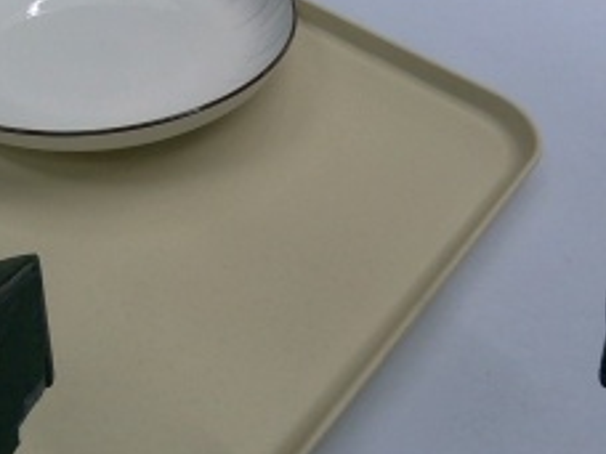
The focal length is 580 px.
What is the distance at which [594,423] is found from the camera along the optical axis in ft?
0.617

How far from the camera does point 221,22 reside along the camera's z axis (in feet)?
0.984

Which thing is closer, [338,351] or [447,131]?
[338,351]

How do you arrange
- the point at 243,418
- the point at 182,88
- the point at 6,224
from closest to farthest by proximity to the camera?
the point at 243,418, the point at 6,224, the point at 182,88

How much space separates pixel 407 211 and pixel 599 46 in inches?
8.01

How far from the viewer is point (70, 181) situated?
0.751ft

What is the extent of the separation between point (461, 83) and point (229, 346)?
0.597 feet

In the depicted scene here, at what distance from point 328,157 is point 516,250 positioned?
8.7 cm

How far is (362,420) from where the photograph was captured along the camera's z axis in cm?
18.0

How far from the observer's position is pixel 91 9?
0.302 meters

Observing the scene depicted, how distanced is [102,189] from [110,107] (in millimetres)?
47

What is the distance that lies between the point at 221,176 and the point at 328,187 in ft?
0.146

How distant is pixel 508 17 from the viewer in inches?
14.43

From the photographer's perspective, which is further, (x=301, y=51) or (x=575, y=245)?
(x=301, y=51)

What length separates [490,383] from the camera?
19.4cm

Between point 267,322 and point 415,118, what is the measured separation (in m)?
0.136

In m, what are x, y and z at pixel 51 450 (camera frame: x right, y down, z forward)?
(-0.072, 0.064, 0.161)

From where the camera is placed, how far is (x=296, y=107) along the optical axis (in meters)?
0.276

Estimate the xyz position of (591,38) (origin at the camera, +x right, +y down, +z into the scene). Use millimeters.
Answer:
(174, -114, 360)

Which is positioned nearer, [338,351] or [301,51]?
[338,351]

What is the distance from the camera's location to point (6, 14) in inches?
11.25

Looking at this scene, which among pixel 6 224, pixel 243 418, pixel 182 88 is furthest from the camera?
pixel 182 88

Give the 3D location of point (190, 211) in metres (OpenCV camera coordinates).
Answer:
(-0.045, -0.006, 0.226)
